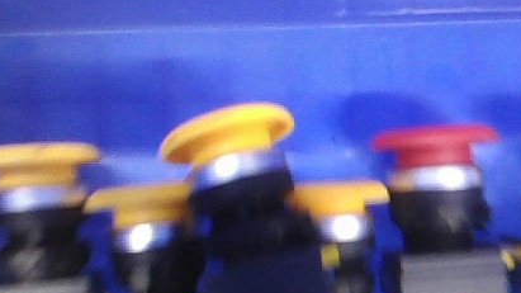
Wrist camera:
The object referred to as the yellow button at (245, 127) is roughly 3.7 cm long.
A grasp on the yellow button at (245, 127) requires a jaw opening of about 1.2 cm.
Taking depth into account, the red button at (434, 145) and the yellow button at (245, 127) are 5.9 cm apart.
